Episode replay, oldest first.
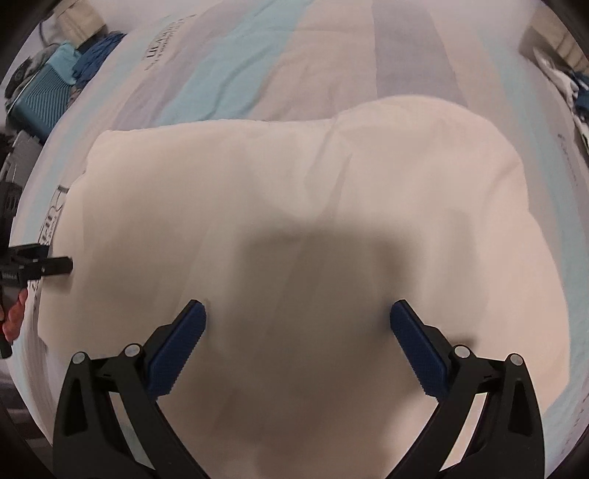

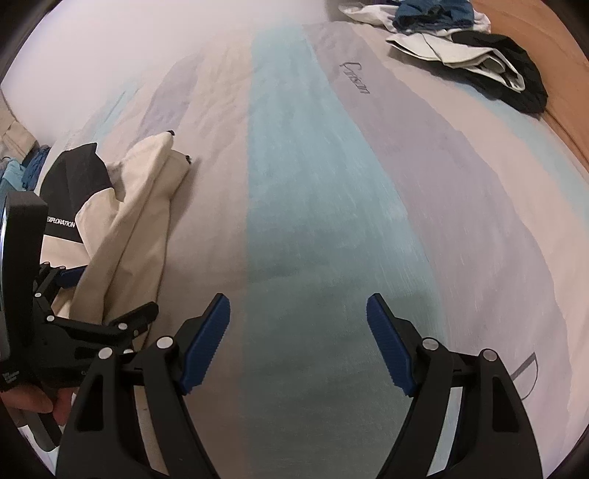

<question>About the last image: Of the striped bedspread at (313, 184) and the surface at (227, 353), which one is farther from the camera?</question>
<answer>the striped bedspread at (313, 184)</answer>
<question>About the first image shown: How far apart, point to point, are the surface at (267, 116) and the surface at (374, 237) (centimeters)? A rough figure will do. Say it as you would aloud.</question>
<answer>seventeen centimetres</answer>
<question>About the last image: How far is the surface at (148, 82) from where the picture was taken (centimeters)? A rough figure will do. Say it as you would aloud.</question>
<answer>fifty-two centimetres</answer>
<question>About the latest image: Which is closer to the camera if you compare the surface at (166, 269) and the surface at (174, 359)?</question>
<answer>the surface at (174, 359)</answer>
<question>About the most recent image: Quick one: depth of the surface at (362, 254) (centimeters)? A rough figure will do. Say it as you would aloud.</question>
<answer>nineteen centimetres</answer>
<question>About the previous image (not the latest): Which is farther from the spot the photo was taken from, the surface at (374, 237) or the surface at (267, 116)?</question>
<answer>the surface at (267, 116)</answer>
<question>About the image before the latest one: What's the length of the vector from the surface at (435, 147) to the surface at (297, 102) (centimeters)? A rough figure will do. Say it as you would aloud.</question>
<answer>fifteen centimetres</answer>
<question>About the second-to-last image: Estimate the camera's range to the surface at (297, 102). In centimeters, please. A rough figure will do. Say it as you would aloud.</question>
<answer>twenty-two centimetres</answer>
